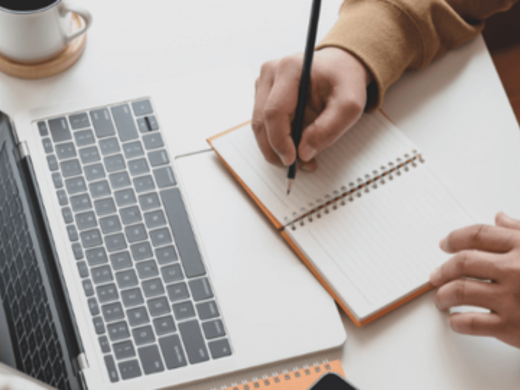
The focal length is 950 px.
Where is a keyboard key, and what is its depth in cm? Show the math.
Location: (182, 233)
Endpoints: (168, 189), (197, 275)
Size in the image = √((197 - 168)² + (275 - 189)²) = 91 px
Actual size ≈ 8.3 cm
Distance from the camera = focal length × actual size / size in the image = 950 × 8.3 / 91 = 86.6 cm
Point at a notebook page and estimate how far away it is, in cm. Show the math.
Location: (328, 174)
Endpoints: (240, 178), (412, 146)
Size in the image = √((412 - 240)² + (178 - 146)²) = 175 px
Actual size ≈ 16.6 cm
Distance from the camera = focal length × actual size / size in the image = 950 × 16.6 / 175 = 90.1 cm
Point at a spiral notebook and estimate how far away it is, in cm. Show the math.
Location: (356, 213)
Endpoints: (214, 137), (442, 262)
Size in the image = √((442 - 214)² + (262 - 137)²) = 260 px
Actual size ≈ 24.0 cm
Distance from the camera = focal length × actual size / size in the image = 950 × 24.0 / 260 = 87.7 cm
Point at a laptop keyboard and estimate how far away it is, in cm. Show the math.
Location: (133, 241)
Endpoints: (90, 111), (174, 369)
Size in the image = √((174 - 90)² + (369 - 111)²) = 271 px
Actual size ≈ 24.6 cm
Distance from the camera = focal length × actual size / size in the image = 950 × 24.6 / 271 = 86.2 cm
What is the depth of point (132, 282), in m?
0.844
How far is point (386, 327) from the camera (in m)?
0.844
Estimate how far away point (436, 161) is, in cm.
90.8
